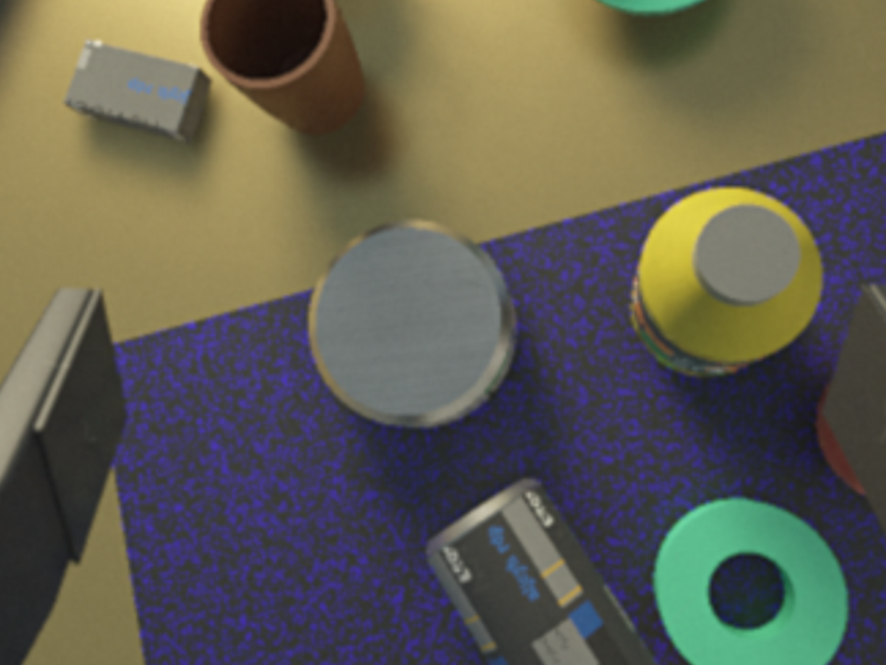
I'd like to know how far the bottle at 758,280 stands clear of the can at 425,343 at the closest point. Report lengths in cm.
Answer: 4.9
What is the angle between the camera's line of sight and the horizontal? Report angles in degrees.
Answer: 80
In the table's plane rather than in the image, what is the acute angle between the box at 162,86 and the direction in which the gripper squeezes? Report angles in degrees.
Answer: 18
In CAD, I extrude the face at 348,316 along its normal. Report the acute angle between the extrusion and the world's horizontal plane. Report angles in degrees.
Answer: 90
